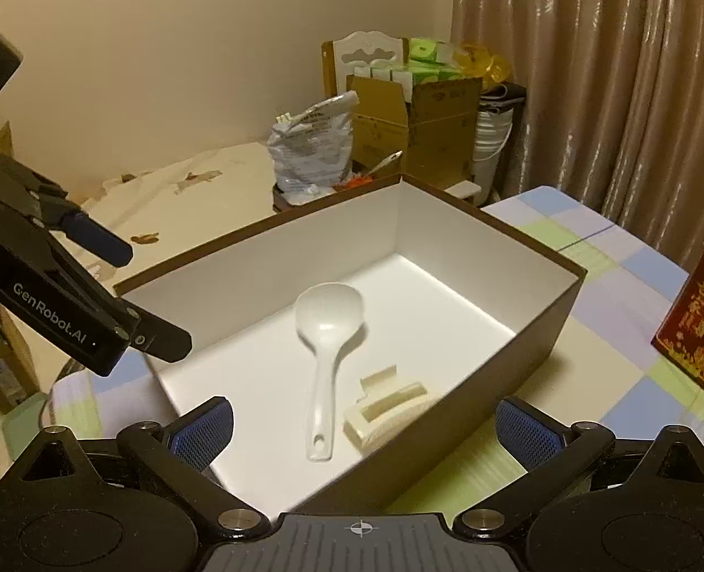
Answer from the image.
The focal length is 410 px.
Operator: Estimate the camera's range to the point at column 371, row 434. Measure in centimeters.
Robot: 32.1 centimeters, roughly.
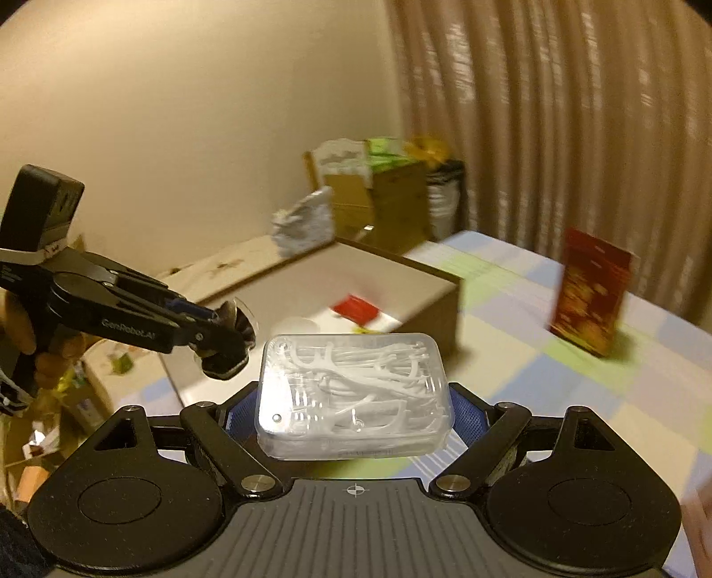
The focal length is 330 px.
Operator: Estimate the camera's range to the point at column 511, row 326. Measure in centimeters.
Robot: 49.2 centimeters, roughly.
